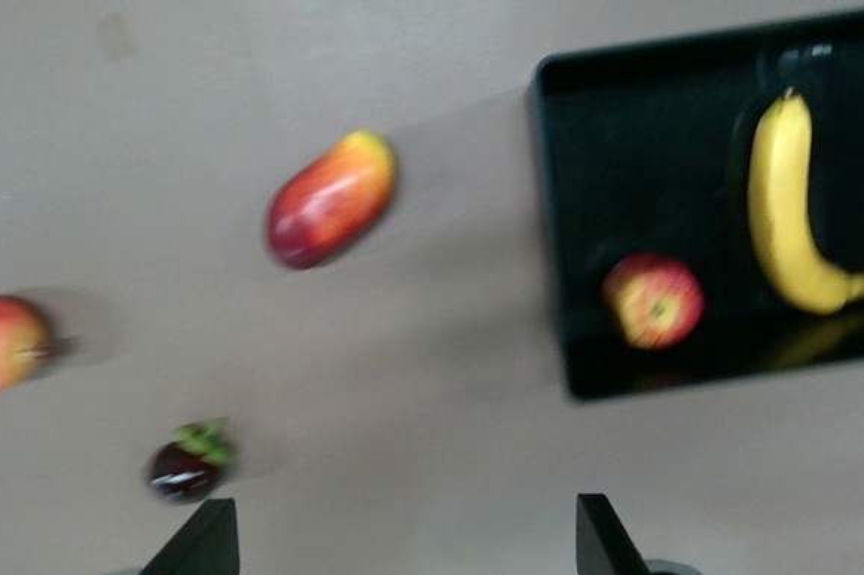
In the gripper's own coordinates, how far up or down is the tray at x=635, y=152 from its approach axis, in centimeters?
14.8 centimeters up
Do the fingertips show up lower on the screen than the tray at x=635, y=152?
yes
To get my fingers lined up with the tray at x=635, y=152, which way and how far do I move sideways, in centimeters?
16.3 centimeters right
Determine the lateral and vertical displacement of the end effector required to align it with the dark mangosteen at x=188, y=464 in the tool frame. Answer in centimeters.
21.0 centimeters left, 11.3 centimeters down
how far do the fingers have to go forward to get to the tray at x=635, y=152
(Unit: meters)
0.316 meters
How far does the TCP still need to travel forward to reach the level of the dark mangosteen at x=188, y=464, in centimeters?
31.4 centimeters
